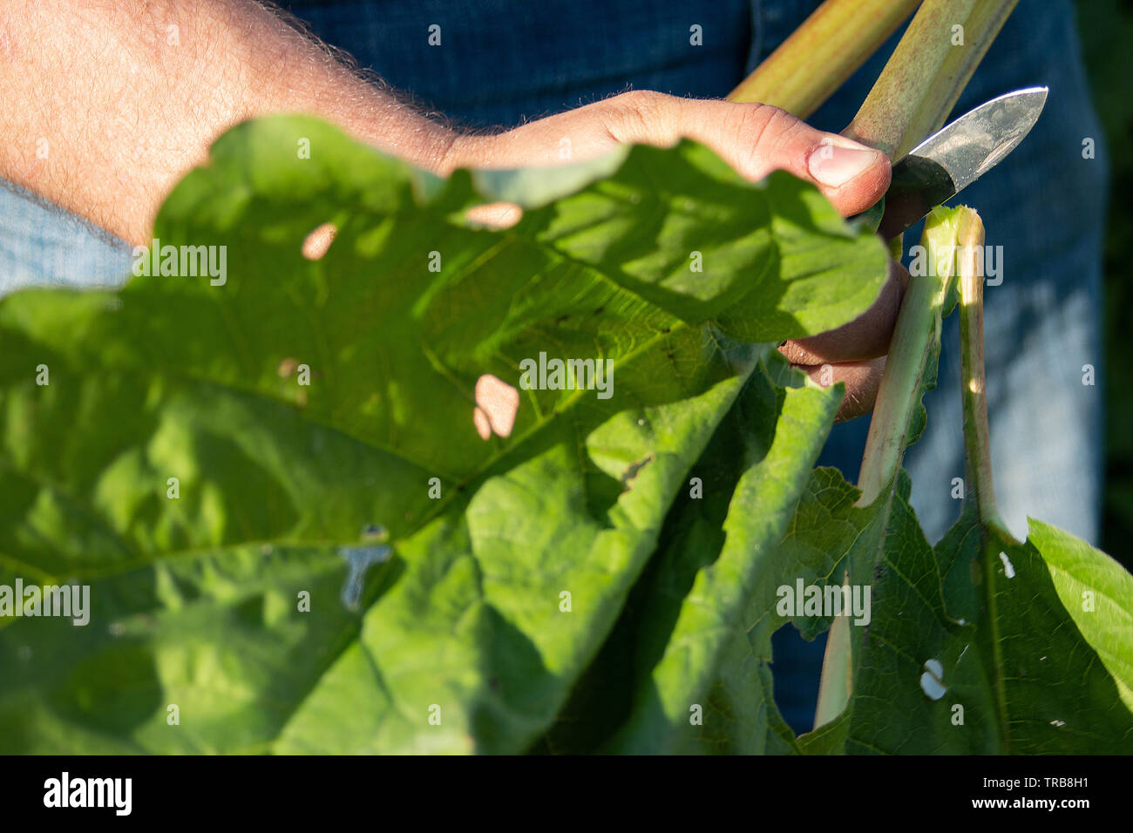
| the knife observed depth | 15 in |
